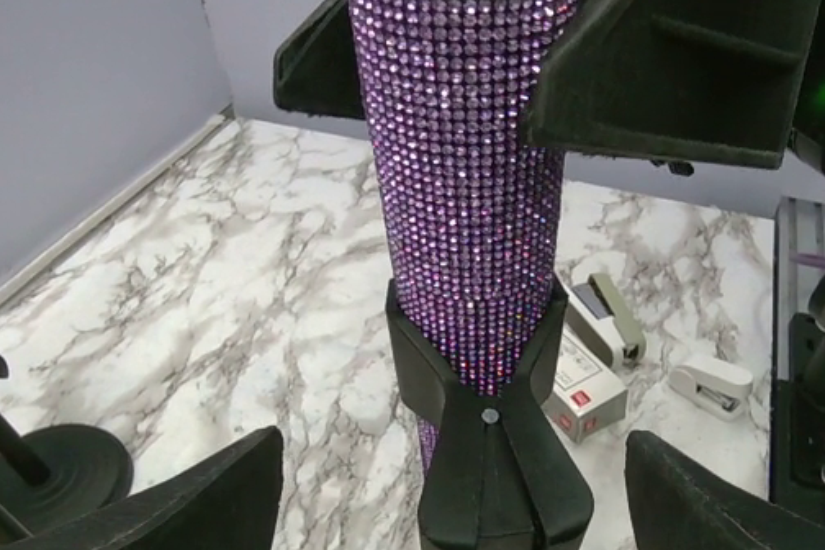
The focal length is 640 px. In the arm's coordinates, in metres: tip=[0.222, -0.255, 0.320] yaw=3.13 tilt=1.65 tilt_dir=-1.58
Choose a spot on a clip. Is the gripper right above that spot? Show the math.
Clip: at (716, 385)
Spot straight below the gripper: (455, 463)
Gap right in the picture ≈ 0.200 m
Gap up in the picture ≈ 0.267 m
Picture right, in the arm's axes = (cos(yaw), sin(yaw)) = (cos(3.13), sin(3.13)) = (-1.000, 0.012)
Picture up, in the arm's axes = (-sin(yaw), cos(yaw)) = (-0.012, -1.000)
Move = gap right · picture right + gap up · picture up = 0.200 · (-1.000, 0.012) + 0.267 · (-0.012, -1.000) = (-0.203, -0.265) m
Target = tip + move = (0.222, -0.255) + (-0.203, -0.265) = (0.019, -0.520) m
Distance to move = √((-0.203)² + (-0.265)²) = 0.334 m
Lined up (within 0.02 m)? 0.334 ≥ 0.02, so no
